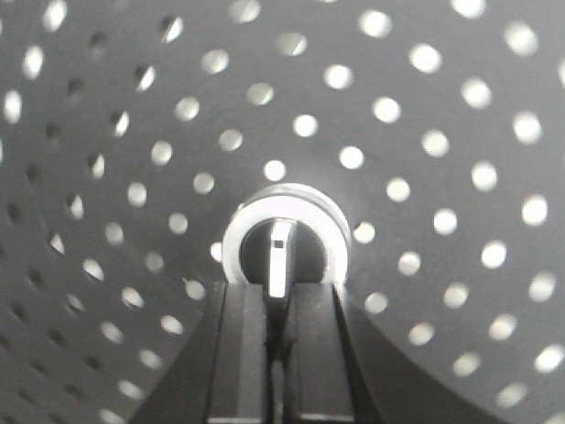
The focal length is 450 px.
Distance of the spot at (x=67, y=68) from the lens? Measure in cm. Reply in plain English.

Approximately 14.0 cm.

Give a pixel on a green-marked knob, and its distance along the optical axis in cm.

No green-marked knob in view, so I can't say.

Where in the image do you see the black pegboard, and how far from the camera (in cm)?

(x=416, y=127), 13.4 cm

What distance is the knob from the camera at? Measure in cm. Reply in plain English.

About 11.8 cm from the camera.

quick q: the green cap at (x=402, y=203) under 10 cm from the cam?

I'd need a view that shows the green cap, and this one doesn't.

